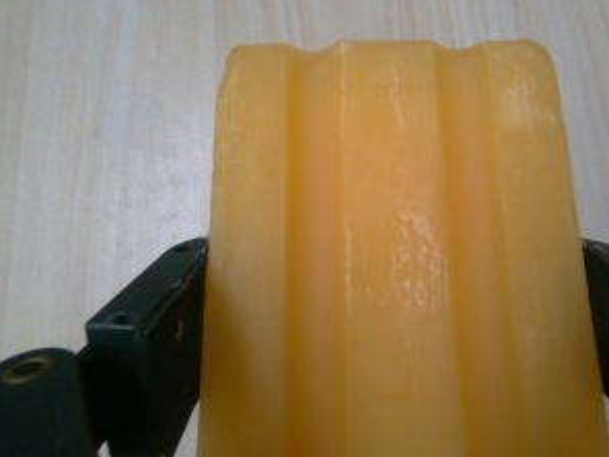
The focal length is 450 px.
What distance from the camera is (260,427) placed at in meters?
0.073

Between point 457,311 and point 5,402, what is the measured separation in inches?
2.52

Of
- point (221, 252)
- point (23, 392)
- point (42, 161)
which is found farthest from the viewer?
point (42, 161)

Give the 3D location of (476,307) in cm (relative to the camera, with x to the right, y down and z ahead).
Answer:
(2.9, 1.3, 7.3)

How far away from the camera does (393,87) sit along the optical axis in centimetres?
8.4

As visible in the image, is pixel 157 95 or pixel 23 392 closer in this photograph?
pixel 23 392

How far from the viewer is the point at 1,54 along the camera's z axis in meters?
0.210

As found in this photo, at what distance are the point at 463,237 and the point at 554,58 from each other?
0.490ft

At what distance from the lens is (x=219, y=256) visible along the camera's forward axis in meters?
0.081

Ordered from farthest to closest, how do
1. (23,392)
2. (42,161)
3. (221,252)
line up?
(42,161), (221,252), (23,392)

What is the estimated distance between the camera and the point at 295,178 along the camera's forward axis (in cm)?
8.3

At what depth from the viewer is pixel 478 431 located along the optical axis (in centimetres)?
6.8

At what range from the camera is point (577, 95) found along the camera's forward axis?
174 mm

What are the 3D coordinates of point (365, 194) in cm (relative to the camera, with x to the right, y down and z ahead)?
(1.1, -0.6, 7.9)

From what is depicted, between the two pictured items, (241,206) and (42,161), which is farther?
(42,161)

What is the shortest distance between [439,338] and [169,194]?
0.141m

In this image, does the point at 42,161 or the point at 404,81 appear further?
the point at 42,161

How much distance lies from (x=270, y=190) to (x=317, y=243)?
13 mm

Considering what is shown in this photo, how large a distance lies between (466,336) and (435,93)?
0.148ft

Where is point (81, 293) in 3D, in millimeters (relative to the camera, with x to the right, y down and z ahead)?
(-85, 25, 180)

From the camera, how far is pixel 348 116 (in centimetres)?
8.3

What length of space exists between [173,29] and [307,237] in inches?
6.47

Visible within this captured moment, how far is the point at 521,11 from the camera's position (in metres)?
0.186
